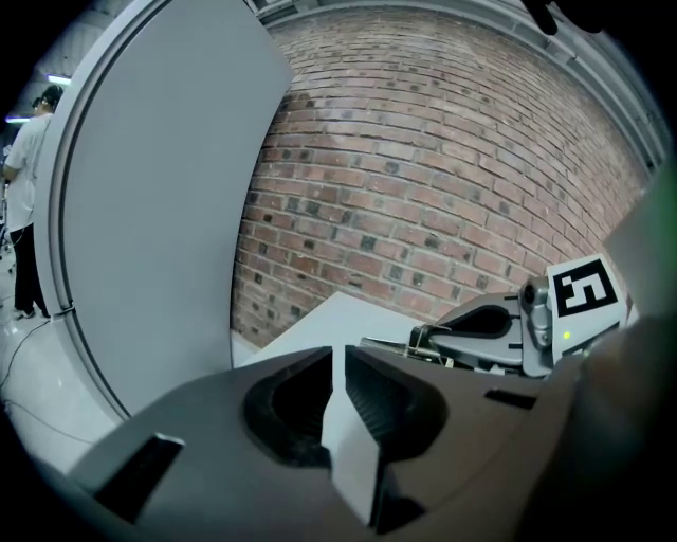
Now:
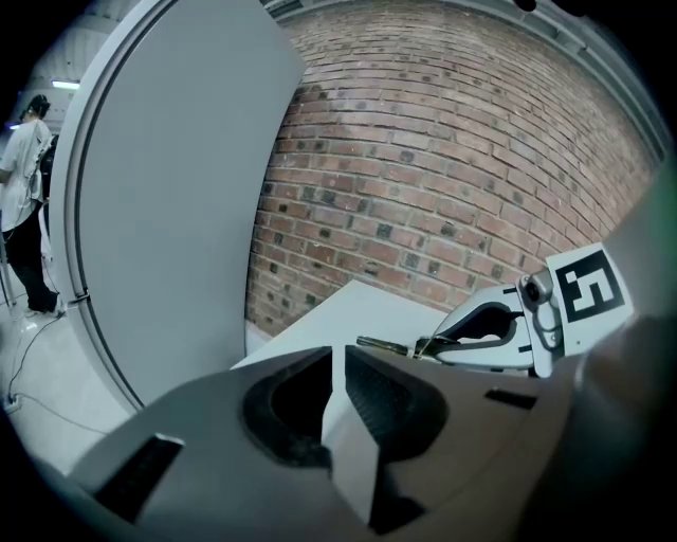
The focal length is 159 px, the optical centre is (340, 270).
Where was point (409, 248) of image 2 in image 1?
[393, 260]
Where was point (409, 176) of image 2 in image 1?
[394, 187]
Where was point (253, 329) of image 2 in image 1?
[239, 339]
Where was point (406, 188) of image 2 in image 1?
[390, 200]
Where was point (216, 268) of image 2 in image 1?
[199, 279]
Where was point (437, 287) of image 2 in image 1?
[421, 298]
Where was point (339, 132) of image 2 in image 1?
[324, 142]
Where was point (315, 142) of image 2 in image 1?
[301, 151]
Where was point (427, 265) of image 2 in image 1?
[411, 277]
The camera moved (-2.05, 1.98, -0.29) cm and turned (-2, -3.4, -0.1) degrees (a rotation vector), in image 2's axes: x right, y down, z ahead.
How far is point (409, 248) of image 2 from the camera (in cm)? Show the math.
Match in image 1: (393, 260)
Lens distortion: small
With the camera's turn undone = (393, 260) rotated by (2, 3.4, 0.1) degrees = (404, 254)
Disparity in y = 254 - 248 = 6 px, too small to triangulate
Estimated depth ≈ 43.6 cm
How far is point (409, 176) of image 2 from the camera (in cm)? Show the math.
Match in image 1: (394, 187)
Lens distortion: too large to triangulate
Estimated depth ≈ 40.0 cm
